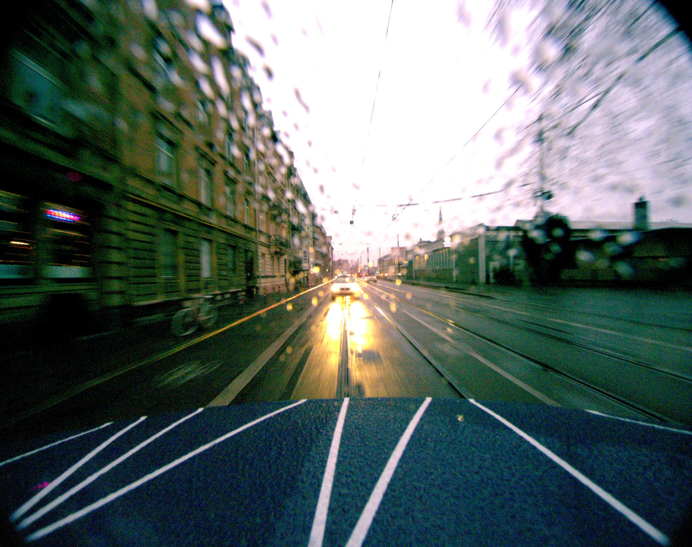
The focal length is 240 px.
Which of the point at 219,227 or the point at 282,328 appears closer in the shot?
the point at 282,328

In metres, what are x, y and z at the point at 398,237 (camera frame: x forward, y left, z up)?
(58.54, -12.44, 9.44)

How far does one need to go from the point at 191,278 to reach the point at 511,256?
26926 mm

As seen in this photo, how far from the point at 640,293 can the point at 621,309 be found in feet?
19.0

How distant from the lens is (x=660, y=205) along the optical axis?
25.5ft

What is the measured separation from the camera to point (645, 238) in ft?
50.1

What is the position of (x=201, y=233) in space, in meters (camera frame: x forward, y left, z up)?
(11.43, 6.87, 2.01)

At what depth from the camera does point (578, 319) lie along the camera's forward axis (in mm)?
7587

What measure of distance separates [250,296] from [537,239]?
21.0m

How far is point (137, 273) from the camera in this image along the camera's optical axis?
7885 mm

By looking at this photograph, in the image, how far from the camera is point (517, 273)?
19.4m

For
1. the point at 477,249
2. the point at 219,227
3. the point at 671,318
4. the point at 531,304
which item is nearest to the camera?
the point at 671,318

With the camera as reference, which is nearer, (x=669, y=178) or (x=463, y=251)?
(x=669, y=178)

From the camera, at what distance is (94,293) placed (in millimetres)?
6677

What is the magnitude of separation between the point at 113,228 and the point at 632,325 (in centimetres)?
1474

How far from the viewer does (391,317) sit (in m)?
8.85

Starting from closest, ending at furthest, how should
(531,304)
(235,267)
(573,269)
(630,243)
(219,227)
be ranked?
(531,304)
(219,227)
(235,267)
(630,243)
(573,269)

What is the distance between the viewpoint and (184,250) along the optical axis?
10.2m

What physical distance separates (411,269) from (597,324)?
43588mm

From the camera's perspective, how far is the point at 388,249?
51.5 m

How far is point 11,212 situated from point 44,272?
13.2ft

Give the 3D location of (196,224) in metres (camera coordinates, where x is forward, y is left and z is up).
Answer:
(10.99, 6.84, 2.35)

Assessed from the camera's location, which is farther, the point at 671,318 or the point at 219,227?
the point at 219,227
